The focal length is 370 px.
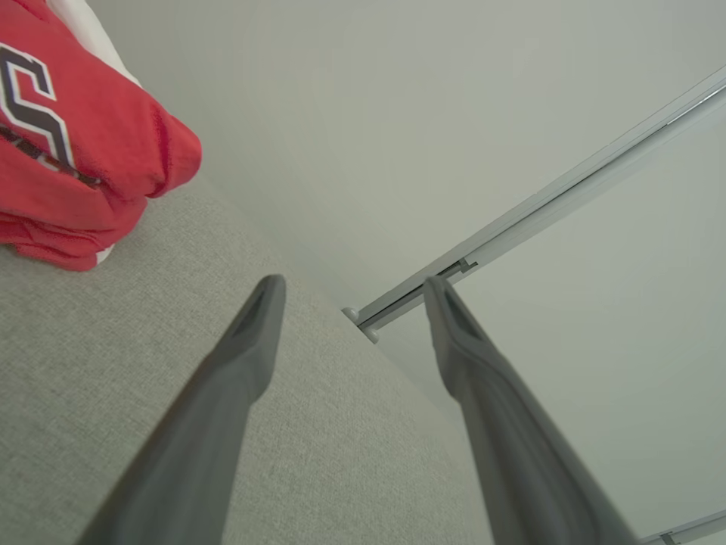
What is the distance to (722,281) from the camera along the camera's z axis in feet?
2.288

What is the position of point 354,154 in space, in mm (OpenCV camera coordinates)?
(-15, -207, 646)

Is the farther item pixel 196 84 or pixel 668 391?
pixel 668 391

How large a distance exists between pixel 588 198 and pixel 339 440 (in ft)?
1.992

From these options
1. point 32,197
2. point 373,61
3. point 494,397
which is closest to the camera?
point 494,397

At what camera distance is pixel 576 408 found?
868mm

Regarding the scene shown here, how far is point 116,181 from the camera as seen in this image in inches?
7.51

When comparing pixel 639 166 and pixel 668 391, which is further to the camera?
pixel 668 391

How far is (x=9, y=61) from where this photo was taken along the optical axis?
152 millimetres

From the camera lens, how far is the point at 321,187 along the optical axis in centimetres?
67.7

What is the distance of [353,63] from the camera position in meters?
0.580

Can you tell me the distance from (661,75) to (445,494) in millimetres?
694

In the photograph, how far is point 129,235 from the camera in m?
0.263

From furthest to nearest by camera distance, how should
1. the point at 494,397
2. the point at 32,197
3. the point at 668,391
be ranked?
the point at 668,391 > the point at 32,197 > the point at 494,397

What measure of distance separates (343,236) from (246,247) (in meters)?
0.345

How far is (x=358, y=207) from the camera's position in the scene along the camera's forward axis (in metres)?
0.691

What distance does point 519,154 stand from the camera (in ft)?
2.055

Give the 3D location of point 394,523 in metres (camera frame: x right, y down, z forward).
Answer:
(0.026, 0.208, 0.308)

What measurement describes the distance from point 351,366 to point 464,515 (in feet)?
0.685

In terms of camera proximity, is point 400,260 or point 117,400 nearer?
point 117,400

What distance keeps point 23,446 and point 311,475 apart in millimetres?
173

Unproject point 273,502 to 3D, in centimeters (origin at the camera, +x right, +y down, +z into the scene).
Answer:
(-5.6, 14.4, 23.4)

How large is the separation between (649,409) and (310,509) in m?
0.945
